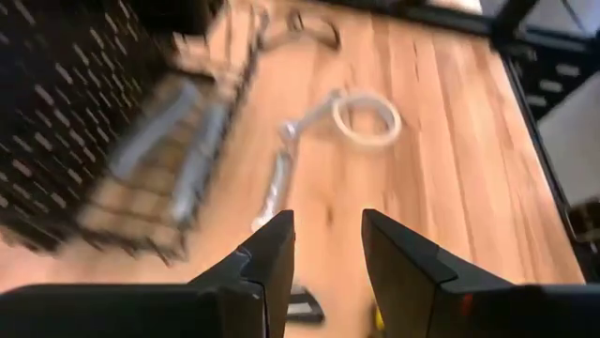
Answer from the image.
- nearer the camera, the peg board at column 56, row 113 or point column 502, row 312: point column 502, row 312
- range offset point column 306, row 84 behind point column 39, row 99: 25 centimetres
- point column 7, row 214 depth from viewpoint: 22 centimetres
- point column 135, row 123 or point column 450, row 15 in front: point column 135, row 123
